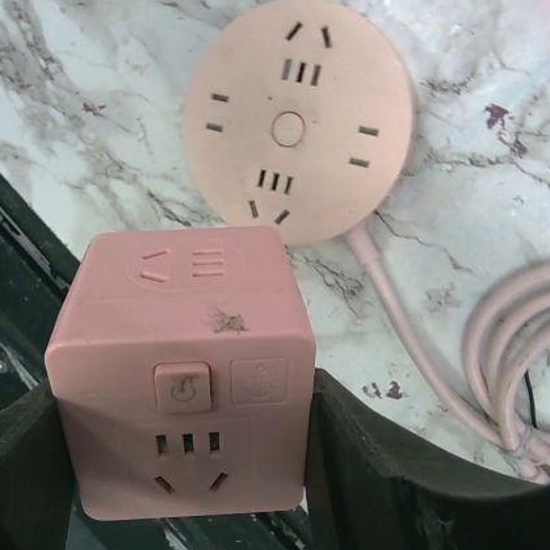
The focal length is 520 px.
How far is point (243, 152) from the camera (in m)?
0.229
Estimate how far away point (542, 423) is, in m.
0.243
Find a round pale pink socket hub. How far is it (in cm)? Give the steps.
Pixel: (297, 121)
Edges: (192, 84), (408, 154)
Apparent size = sqrt((408 - 192)^2 + (154 - 84)^2) = 227 px
Physical size: about 9.8 cm
Depth = focal length * physical size / apparent size = 520 * 9.8 / 227 = 22.4 cm
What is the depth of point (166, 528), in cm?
35.4
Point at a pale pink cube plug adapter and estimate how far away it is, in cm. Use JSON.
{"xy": [187, 332], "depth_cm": 11.0}
